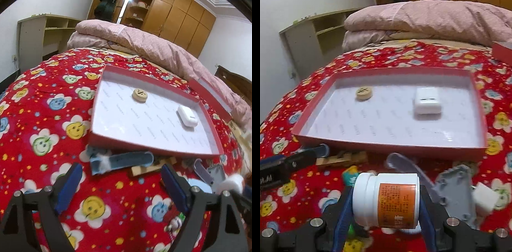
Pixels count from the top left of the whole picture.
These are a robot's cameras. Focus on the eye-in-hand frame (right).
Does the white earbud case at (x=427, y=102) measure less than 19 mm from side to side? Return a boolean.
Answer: false
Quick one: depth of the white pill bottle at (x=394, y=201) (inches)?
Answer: Around 4.0 in.
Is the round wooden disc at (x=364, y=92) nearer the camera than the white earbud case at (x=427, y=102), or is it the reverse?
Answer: Should be the white earbud case.
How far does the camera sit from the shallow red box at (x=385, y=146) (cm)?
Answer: Maybe 19.6 cm.
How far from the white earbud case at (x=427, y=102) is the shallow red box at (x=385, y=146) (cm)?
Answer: The distance is about 9.9 cm.
